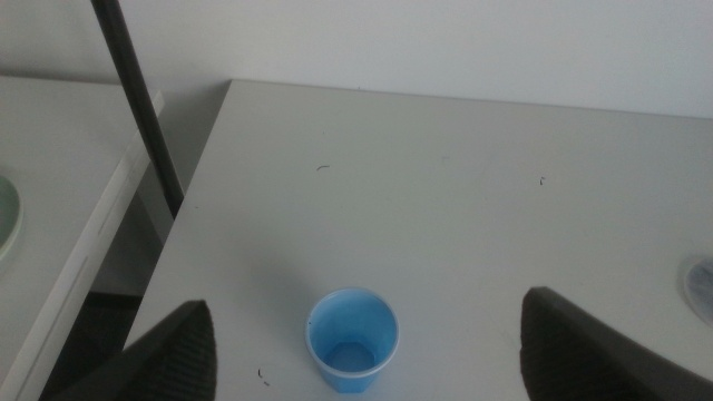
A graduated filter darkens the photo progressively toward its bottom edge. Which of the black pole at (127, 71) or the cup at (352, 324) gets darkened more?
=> The cup.
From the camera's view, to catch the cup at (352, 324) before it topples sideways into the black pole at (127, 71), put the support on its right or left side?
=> Left.
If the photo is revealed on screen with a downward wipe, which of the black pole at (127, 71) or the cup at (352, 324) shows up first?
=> The black pole.
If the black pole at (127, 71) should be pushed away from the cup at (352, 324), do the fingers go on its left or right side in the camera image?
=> Right.
